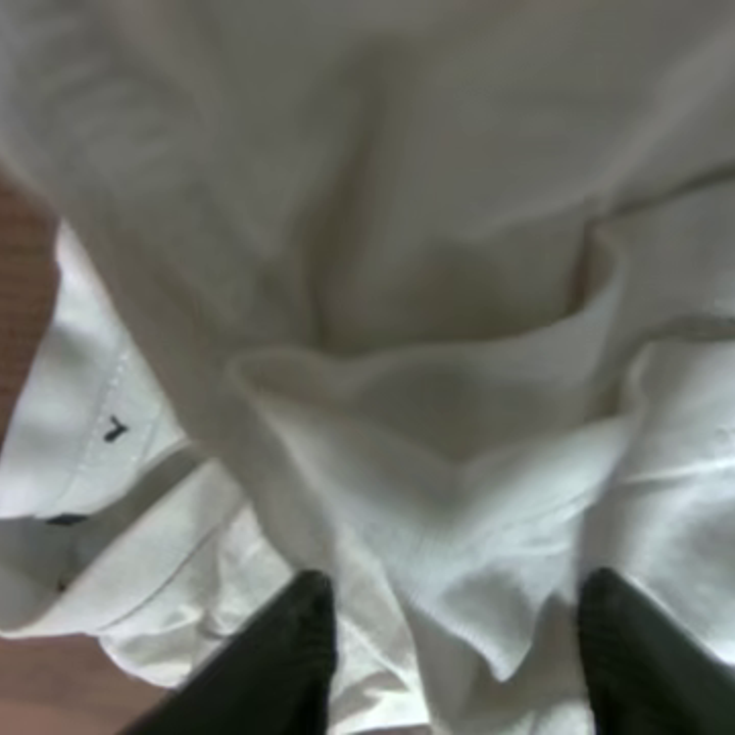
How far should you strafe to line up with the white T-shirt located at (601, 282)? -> Right 1.8 centimeters.
